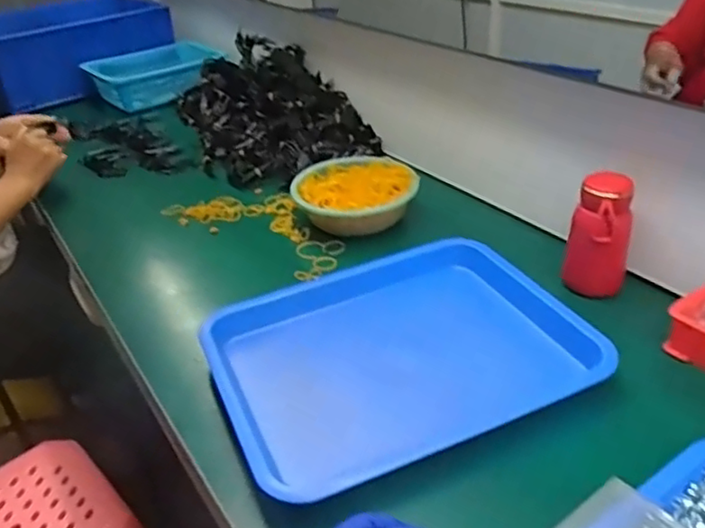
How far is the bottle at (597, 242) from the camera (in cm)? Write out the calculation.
Endpoints: (612, 171), (588, 297)
True size ≈ 15.4 cm
Apparent size = sqrt((612 - 588)^2 + (297 - 171)^2) = 128 px
Focal length ≈ 630 px
Depth = focal length * true size / apparent size = 630 * 15.4 / 128 = 75.8 cm
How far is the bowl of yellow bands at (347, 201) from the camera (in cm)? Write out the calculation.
Endpoints: (289, 192), (417, 192)
True size ≈ 19.9 cm
Apparent size = 417 - 289 = 128 px
Depth = focal length * true size / apparent size = 630 * 19.9 / 128 = 97.9 cm
